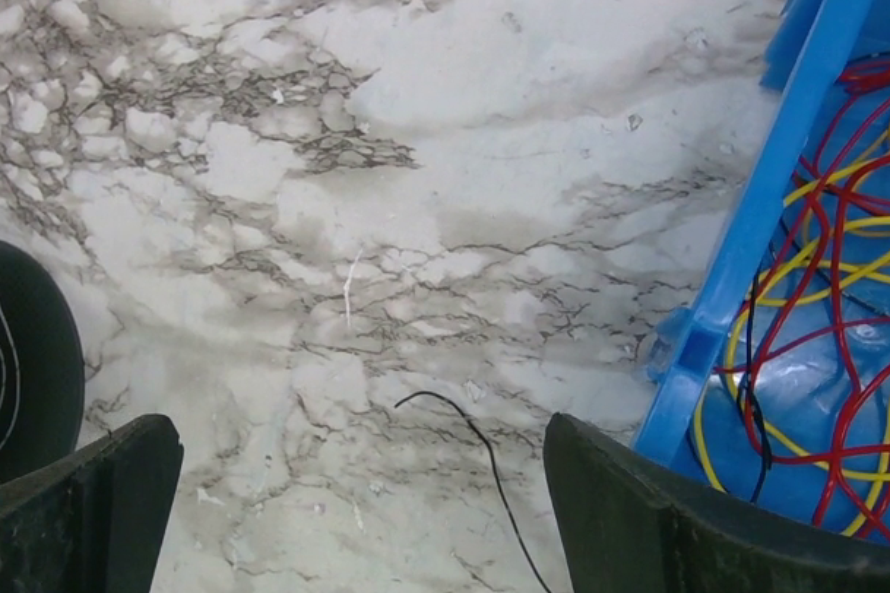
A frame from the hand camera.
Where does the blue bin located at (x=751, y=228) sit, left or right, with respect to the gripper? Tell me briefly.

To center on the blue bin located at (x=751, y=228), the arm must translate right.

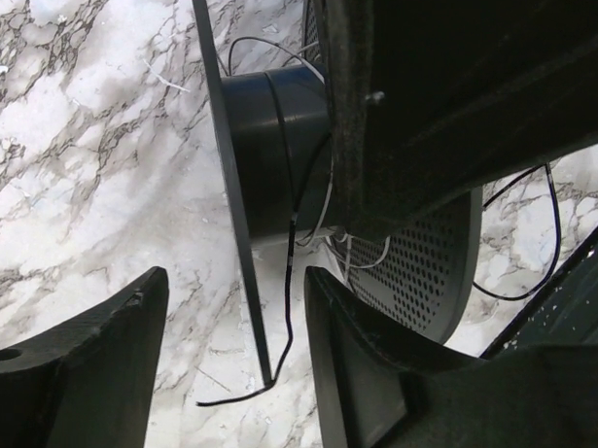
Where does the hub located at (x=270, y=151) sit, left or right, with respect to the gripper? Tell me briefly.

To center on the hub located at (x=270, y=151), the arm must translate right.

